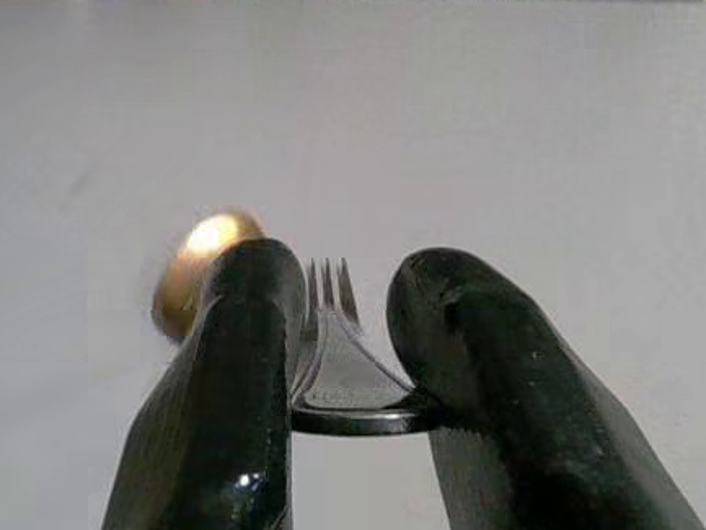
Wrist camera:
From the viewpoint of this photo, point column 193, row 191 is 0.292 m away.
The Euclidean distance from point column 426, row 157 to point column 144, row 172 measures 0.138 m.
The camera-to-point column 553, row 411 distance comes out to 0.065 m.
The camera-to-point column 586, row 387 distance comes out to 0.069 m.
